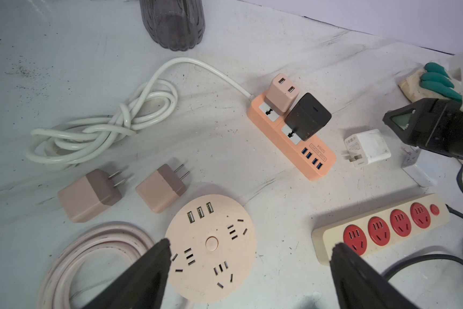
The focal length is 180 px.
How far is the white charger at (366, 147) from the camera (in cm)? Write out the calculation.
Actual size ≈ 5.1 cm
Endpoints: (362, 132), (371, 162)
Apparent size = √((371 - 362)² + (162 - 132)²) = 31 px
Distance from the camera = focal length · actual size / apparent size = 180 · 5.1 / 31 = 29.6 cm
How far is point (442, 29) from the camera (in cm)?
48.1
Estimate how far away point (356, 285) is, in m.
0.073
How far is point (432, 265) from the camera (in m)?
0.294
